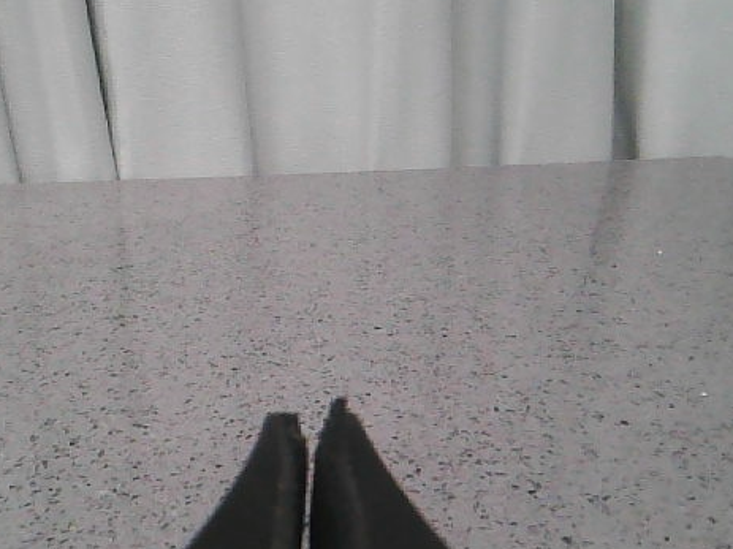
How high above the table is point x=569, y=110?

4.2 cm

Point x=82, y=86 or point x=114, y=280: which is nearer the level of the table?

Point x=114, y=280

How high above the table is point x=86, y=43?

10.4 cm

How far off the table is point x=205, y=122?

4.4 cm

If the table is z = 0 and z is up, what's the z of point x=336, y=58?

8.6 cm

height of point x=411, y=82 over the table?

7.0 cm

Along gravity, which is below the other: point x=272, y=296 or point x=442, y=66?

Point x=272, y=296

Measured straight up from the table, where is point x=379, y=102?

5.6 cm

